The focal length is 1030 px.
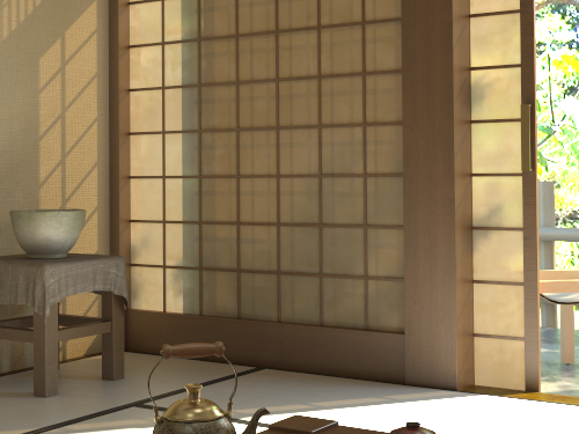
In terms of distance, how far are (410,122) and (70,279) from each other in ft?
5.66

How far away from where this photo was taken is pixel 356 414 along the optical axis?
4237 mm

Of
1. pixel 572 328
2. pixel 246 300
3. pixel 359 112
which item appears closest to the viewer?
pixel 359 112

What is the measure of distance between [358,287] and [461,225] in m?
0.64

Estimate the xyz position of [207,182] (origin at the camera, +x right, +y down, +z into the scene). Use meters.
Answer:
(-0.44, -0.19, 5.56)

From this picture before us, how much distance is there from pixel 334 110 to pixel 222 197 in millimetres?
821

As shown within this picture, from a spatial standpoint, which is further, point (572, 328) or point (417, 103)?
point (572, 328)

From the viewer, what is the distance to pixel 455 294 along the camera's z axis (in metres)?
4.70

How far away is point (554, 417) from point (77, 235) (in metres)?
2.28

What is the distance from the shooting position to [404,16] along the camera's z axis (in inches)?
188

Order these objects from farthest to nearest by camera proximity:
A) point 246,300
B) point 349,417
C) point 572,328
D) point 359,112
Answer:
point 572,328 → point 246,300 → point 359,112 → point 349,417

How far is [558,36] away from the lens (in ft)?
34.1

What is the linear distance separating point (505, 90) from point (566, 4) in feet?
20.0

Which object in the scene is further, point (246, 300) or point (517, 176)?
point (246, 300)

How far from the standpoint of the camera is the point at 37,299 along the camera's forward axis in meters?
4.54

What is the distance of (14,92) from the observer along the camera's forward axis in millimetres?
5215

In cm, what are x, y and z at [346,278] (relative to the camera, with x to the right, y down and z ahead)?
(28, 30, 510)

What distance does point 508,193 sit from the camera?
15.6 ft

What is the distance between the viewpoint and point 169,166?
5700 millimetres

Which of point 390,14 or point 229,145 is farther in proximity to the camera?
point 229,145

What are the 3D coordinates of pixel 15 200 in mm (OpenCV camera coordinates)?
(-1406, -84, 5244)

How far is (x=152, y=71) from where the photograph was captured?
18.8ft

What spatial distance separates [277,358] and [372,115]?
1337 mm
